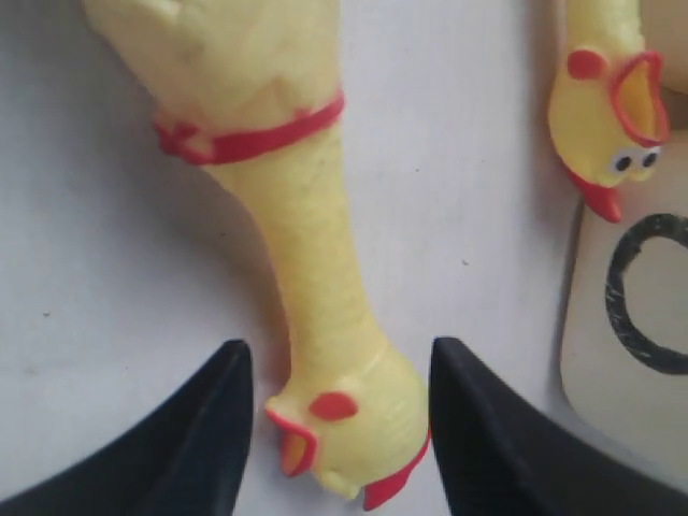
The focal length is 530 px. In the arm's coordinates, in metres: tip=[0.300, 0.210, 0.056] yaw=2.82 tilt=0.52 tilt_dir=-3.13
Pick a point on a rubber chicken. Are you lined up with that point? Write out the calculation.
Rubber chicken: pixel (607, 115)
Where the gripper would land: (235, 288)
Offset right in the image ≈ 0.140 m
Offset up in the image ≈ 0.063 m
Image right, in the arm's axes = (cos(yaw), sin(yaw)) = (cos(2.82), sin(2.82)) = (-0.949, 0.316)
Image up, in the arm's axes = (-sin(yaw), cos(yaw)) = (-0.316, -0.949)
Move = offset right × image right + offset up × image up = 0.140 × (-0.949, 0.316) + 0.063 × (-0.316, -0.949) = (-0.153, -0.016) m
Target = tip + move = (0.300, 0.210) + (-0.153, -0.016) = (0.147, 0.194) m
Length of the move = √((-0.153)² + (-0.016)²) = 0.154 m
Lined up (within 0.02 m)? 0.154 ≥ 0.02, so no
